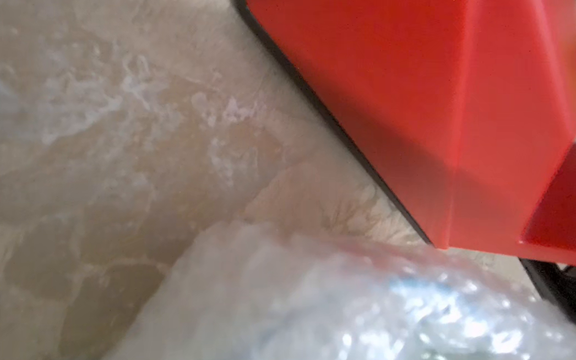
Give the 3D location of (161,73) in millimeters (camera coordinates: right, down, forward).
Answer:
(-31, -24, 87)

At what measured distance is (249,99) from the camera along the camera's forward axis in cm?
10.4

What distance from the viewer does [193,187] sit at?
9.8cm

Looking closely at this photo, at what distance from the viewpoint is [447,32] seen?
77mm

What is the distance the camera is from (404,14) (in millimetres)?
77

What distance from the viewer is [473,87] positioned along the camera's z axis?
0.087m

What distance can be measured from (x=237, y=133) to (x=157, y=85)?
0.082 ft

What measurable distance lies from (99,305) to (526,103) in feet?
0.357

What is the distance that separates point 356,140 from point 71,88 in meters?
0.083

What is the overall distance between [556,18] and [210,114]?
7.4cm

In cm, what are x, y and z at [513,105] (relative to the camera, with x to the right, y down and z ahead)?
(5.0, -1.5, 9.0)

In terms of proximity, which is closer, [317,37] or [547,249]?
[317,37]

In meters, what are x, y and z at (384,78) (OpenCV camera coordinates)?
(0.022, -0.023, 0.094)

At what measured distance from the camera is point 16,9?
2.66 inches

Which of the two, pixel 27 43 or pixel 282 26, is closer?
pixel 27 43

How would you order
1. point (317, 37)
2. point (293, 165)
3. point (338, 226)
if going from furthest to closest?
point (338, 226), point (293, 165), point (317, 37)

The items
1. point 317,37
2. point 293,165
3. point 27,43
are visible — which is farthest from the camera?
point 293,165

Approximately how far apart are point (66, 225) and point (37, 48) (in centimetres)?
3.5

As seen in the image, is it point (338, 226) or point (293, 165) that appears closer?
point (293, 165)

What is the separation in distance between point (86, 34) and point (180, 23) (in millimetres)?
22

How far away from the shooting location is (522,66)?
0.264 ft

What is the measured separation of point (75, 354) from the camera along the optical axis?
8.4 cm

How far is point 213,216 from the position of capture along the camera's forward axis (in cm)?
10.4
